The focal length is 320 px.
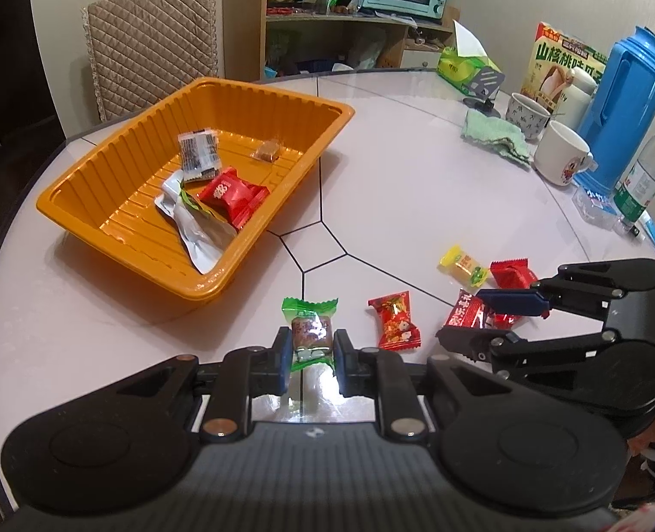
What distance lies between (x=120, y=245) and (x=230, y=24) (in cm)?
115.8

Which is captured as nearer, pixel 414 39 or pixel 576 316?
pixel 576 316

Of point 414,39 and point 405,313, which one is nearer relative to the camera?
point 405,313

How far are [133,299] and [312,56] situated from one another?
4.586 feet

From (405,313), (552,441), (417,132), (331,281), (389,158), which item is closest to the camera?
(552,441)

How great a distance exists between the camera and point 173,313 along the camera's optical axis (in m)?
0.23

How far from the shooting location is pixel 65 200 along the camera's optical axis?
0.22 meters

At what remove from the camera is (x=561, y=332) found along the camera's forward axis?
25.8cm

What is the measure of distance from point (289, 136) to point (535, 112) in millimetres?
454

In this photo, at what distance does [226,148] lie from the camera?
35.5 centimetres

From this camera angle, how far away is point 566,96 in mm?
441

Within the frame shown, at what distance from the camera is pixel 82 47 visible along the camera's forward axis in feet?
2.26

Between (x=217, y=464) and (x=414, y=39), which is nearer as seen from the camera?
(x=217, y=464)

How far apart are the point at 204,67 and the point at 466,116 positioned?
0.86 meters

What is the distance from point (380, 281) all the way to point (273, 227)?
10.9 cm

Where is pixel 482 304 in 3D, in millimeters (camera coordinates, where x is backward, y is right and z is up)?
(-207, 109, -28)

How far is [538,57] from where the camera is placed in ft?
1.54

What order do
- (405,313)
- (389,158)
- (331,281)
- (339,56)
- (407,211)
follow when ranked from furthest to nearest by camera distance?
1. (339,56)
2. (389,158)
3. (407,211)
4. (331,281)
5. (405,313)

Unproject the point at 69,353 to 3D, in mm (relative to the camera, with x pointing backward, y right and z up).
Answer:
(-190, -208, -74)

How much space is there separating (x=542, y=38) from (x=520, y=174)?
1.244 ft

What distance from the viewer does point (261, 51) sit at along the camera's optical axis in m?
0.79

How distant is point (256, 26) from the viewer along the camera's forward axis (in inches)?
29.34

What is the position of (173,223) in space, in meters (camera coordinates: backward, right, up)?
(-0.277, -0.146, 0.040)
